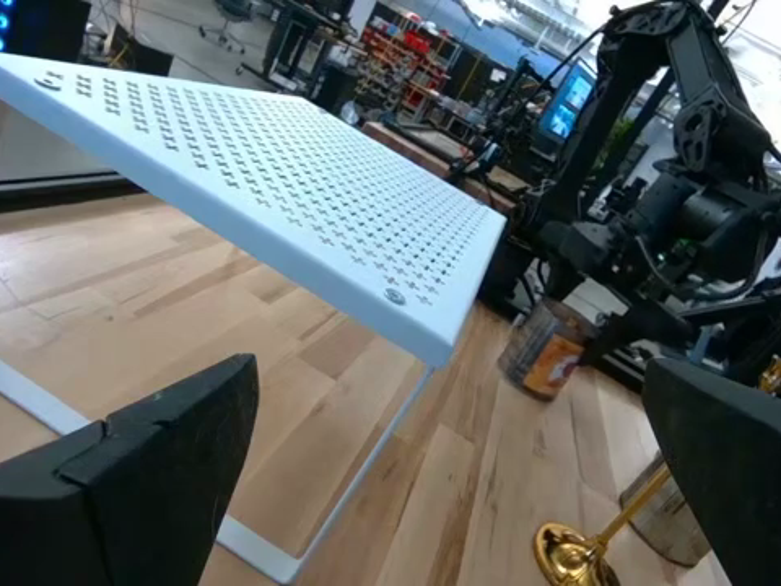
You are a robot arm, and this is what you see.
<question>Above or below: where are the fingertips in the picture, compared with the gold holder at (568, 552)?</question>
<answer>above</answer>
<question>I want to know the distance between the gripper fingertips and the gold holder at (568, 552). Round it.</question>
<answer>0.30 metres</answer>
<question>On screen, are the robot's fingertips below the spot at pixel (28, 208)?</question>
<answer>yes</answer>
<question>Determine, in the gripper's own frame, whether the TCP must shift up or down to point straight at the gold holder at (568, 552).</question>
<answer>down</answer>
